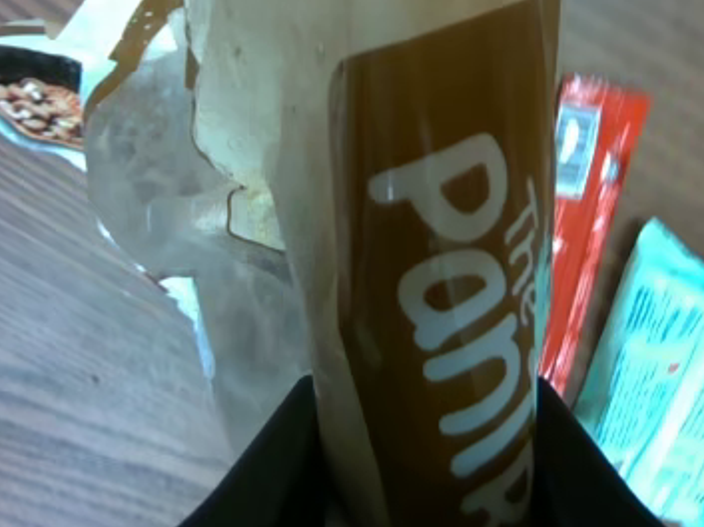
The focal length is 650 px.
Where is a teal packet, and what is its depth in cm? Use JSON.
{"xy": [703, 348], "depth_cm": 23.9}
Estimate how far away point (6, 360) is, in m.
0.25
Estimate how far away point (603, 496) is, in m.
0.06
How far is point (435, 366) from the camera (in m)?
0.06
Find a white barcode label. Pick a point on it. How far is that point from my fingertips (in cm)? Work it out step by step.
Where the fingertips would meet: pixel (431, 410), depth ≈ 9.5 cm
White barcode label: pixel (579, 116), depth ≈ 24.1 cm
Forward = object depth − fingertip depth = 24.1 − 9.5 = 14.6 cm
Right of the fingertips ≈ 5.5 cm
Down from the fingertips ≈ -5.6 cm
Distance = √(forward² + right² + down²) = √(14.6² + 5.5² + (-5.6)²) = 16.6 cm
